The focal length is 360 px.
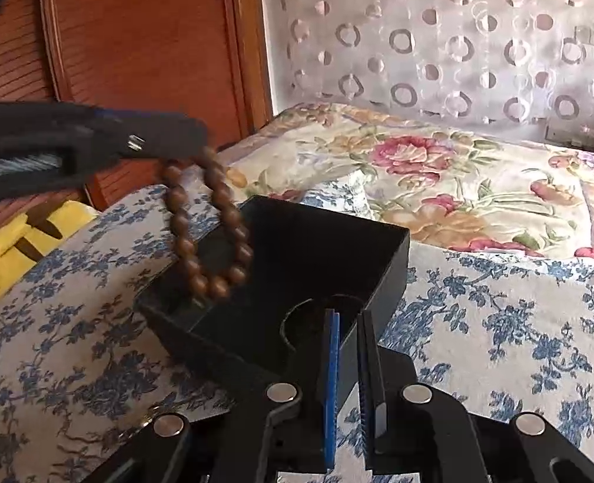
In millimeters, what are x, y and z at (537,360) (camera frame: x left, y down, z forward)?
(-150, 78, 185)

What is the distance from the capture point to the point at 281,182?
1.008 metres

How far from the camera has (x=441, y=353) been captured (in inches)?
8.20

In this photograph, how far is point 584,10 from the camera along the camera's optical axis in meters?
1.084

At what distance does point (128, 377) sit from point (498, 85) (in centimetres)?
204.5

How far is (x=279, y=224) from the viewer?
0.276 meters

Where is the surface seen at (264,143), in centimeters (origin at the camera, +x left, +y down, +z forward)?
(11.3, -32.0, 116.2)

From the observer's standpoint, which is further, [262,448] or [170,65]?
[170,65]

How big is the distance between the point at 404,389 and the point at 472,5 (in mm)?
2028

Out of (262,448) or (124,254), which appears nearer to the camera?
(262,448)

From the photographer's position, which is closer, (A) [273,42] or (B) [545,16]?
(B) [545,16]

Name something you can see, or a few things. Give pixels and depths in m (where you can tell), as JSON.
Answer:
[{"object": "bead bracelet", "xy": [183, 241]}, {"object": "open black box", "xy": [301, 235], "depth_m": 0.268}]

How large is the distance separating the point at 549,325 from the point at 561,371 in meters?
0.040

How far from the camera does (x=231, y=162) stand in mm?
1035

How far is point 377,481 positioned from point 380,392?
117mm

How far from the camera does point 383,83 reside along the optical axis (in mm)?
1942

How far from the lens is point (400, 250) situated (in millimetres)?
209

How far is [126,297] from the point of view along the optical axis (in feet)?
0.970
